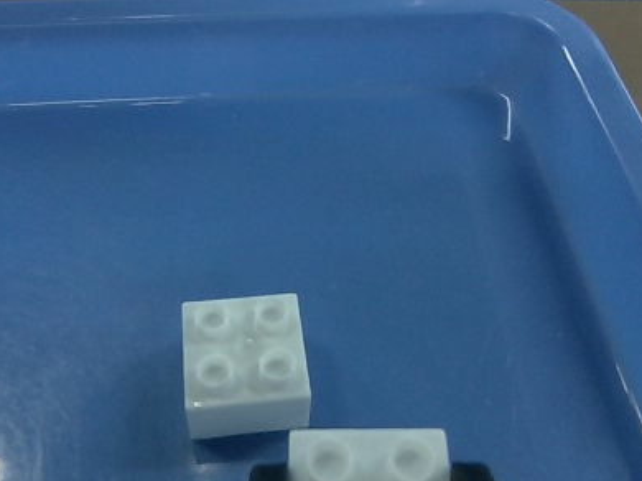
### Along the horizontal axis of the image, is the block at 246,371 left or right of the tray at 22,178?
right

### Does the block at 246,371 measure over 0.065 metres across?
no

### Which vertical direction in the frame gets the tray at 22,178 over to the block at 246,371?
down

